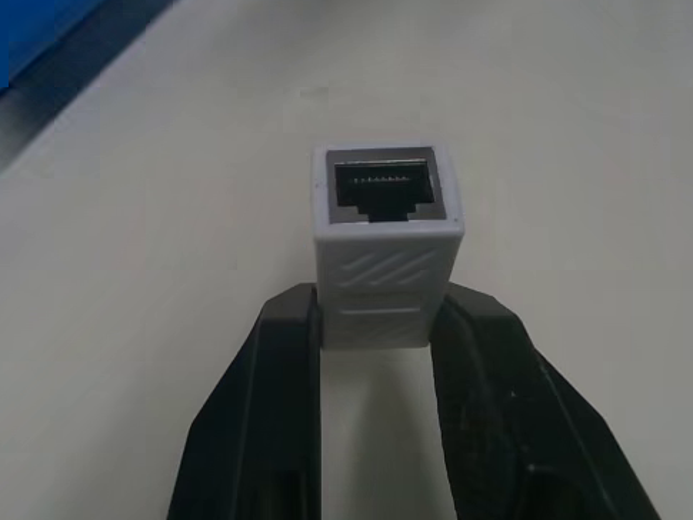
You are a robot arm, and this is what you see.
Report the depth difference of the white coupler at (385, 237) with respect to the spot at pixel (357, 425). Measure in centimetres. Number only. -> -3.3
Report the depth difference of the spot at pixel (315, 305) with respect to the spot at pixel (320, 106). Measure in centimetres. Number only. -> -8.0
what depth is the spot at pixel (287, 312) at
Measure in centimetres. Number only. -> 8.5
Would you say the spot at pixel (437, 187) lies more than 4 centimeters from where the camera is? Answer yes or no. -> yes
